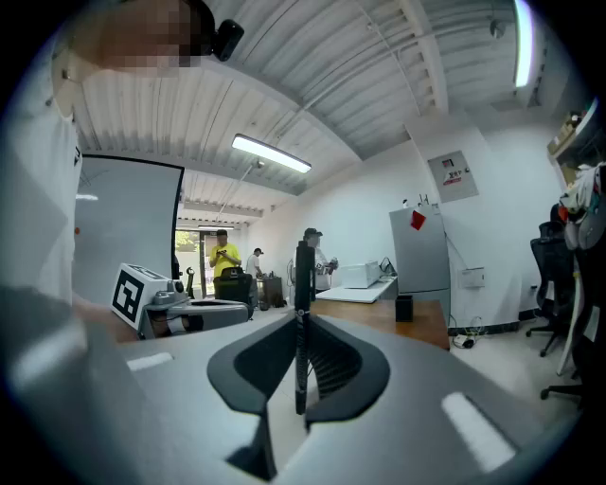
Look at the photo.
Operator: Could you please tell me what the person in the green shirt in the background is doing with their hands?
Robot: The shirt is yellow, not green; they're holding something in front of them.
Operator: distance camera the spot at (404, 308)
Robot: 0.61 m
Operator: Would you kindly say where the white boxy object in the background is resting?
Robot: The white boxy object is on the white table.
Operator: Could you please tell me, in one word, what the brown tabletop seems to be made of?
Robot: Wood
